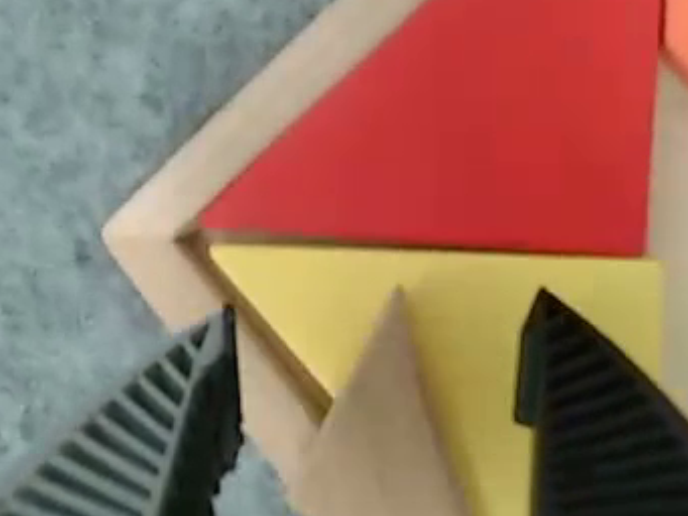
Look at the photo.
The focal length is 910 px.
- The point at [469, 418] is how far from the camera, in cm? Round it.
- about 14 cm
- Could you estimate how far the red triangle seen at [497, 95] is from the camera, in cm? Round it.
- about 14 cm
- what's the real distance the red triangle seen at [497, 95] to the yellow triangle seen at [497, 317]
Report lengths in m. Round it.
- about 0.03 m
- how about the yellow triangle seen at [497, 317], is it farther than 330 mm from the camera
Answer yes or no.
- no
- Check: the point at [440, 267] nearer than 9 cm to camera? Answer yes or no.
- no
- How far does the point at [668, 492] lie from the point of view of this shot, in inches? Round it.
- about 4 in
